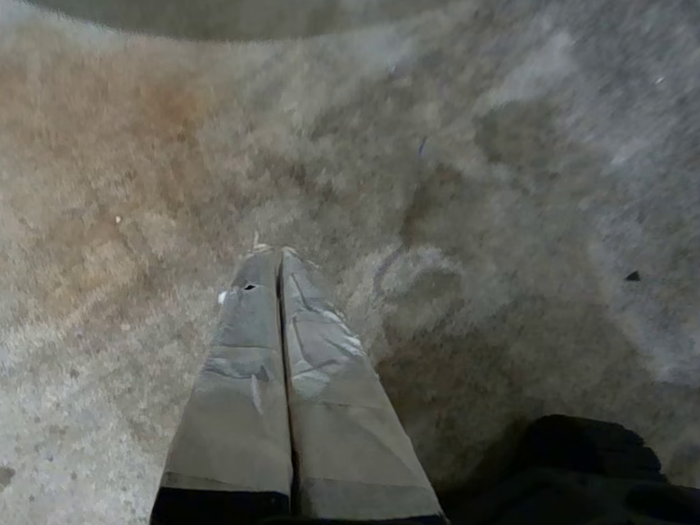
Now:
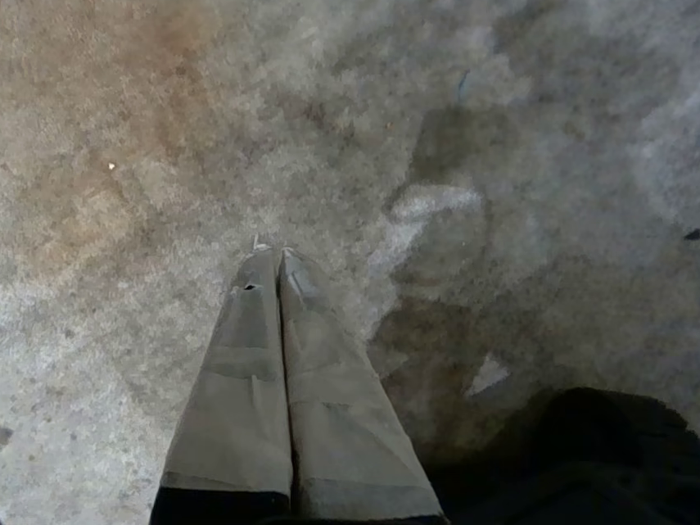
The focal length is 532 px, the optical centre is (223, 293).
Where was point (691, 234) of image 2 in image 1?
[631, 276]
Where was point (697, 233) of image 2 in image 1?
[636, 275]
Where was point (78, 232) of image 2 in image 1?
[86, 278]
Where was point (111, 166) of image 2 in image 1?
[118, 219]
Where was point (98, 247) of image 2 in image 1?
[104, 292]
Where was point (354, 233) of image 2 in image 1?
[335, 277]
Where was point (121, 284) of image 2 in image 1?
[124, 326]
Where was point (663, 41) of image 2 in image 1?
[585, 114]
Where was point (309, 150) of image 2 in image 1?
[292, 204]
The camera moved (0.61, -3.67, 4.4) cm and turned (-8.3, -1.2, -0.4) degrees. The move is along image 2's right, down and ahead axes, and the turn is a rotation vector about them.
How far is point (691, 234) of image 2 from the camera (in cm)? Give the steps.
In image 1: (631, 276)
Lens distortion: small
Corrected for the turn = (631, 276) rotated by (8.3, 1.2, 0.4) degrees = (656, 200)
Parallax in x = 656 - 691 = -35 px
Pixels from centre = 656 - 223 = 433 px
Depth = (focal length · move right - pixels from centre · move ahead) / parallax = (532 · 0.61 - 433 · 4.4) / (-35) = (324.52 - 1905.2) / (-35) = -1580.68 / (-35) = 45.2 cm
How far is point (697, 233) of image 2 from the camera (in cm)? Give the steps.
In image 1: (636, 275)
Lens distortion: too large to triangulate
Estimated depth ≈ 45.5 cm
